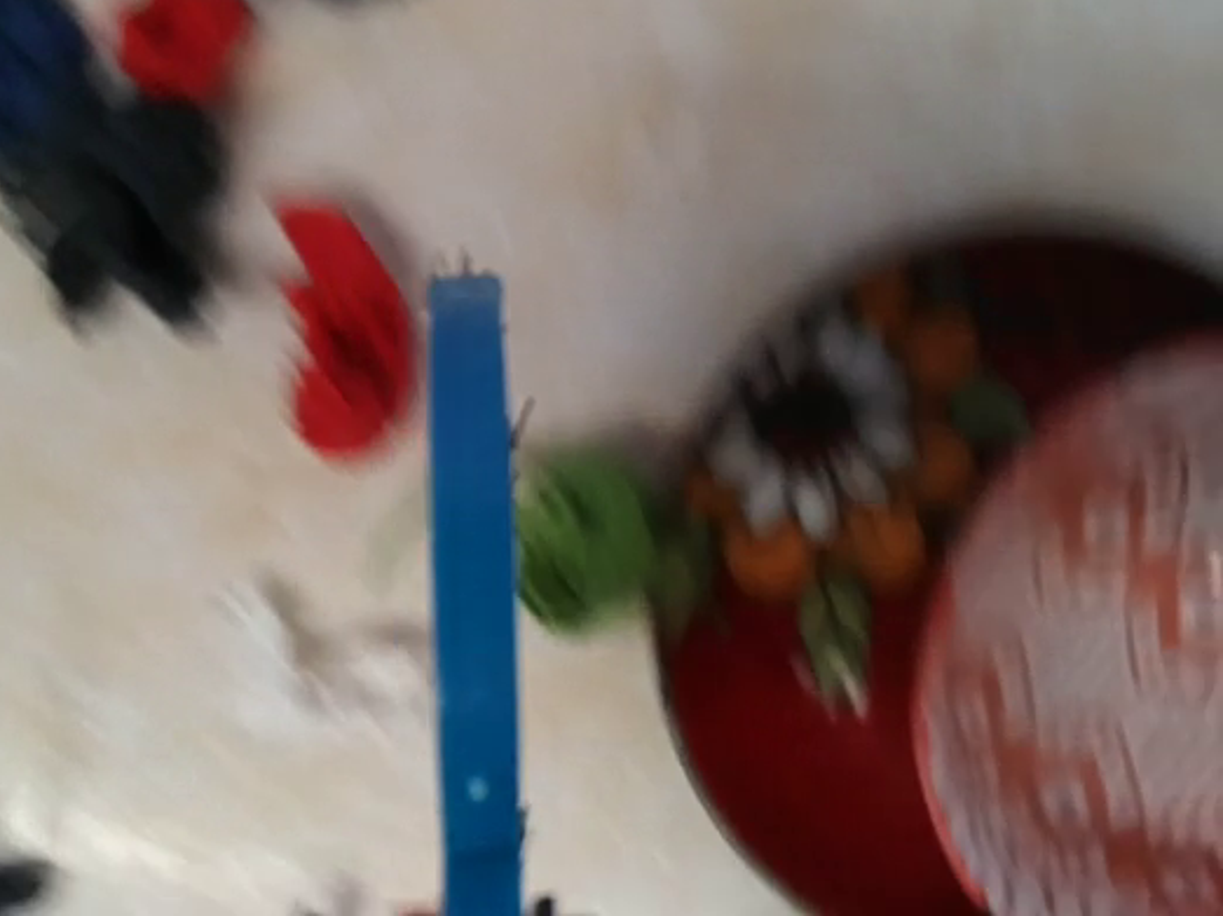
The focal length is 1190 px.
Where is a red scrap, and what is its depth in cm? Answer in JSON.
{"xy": [345, 343], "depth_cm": 25.8}
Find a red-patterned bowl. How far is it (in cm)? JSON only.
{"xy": [1095, 647], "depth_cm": 18.7}
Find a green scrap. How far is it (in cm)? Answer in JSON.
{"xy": [586, 537], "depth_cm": 23.7}
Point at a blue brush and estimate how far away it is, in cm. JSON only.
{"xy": [474, 586], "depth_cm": 11.5}
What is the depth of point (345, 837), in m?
0.256
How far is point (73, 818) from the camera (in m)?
0.266
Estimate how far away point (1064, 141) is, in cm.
25.1
